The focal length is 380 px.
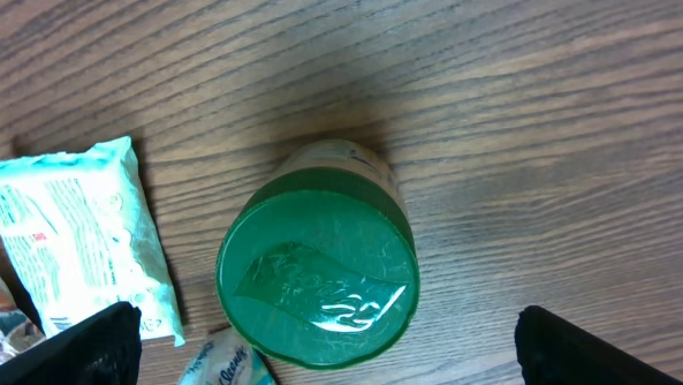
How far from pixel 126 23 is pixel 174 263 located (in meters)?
0.13

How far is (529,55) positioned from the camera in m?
0.17

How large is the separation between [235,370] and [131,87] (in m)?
0.16

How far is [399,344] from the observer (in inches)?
8.80

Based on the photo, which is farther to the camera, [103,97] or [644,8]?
[103,97]

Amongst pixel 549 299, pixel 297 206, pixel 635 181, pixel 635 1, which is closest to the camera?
pixel 297 206

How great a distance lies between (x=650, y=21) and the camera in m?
0.16

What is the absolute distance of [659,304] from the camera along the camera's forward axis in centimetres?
20.6

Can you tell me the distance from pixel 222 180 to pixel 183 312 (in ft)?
0.29

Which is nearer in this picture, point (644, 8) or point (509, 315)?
point (644, 8)

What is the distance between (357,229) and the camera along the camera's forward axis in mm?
111

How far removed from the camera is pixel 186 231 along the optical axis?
20.9cm

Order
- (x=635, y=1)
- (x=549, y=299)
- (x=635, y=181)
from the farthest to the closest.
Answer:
1. (x=549, y=299)
2. (x=635, y=181)
3. (x=635, y=1)

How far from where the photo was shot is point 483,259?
0.20 metres

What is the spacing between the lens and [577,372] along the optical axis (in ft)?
0.24

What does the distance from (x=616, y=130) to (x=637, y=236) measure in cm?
5.9

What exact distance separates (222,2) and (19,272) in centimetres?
17.5

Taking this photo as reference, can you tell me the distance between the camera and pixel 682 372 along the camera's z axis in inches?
8.58

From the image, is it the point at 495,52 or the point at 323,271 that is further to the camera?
the point at 495,52

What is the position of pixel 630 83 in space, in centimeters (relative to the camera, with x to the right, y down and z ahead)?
(13.4, -5.1, 17.2)

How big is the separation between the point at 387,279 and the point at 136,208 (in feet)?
0.46

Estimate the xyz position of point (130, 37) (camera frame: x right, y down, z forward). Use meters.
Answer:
(-0.103, -0.076, 0.179)

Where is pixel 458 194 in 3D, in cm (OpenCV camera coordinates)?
(6.0, 0.1, 19.3)
